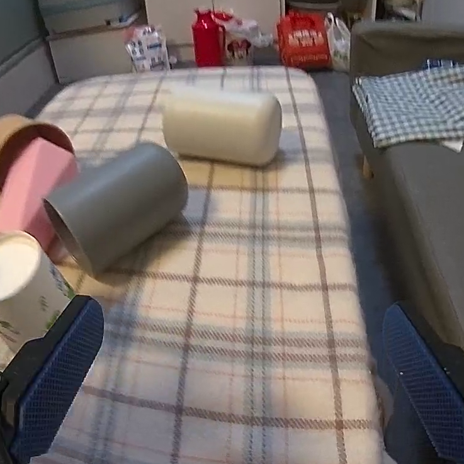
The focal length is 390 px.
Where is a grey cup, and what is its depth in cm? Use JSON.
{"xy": [124, 199], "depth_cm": 26.8}
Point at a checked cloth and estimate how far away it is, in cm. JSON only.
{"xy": [218, 452], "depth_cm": 18.2}
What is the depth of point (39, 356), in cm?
7.8
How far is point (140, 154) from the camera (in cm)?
29.1
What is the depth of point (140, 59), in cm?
182.2
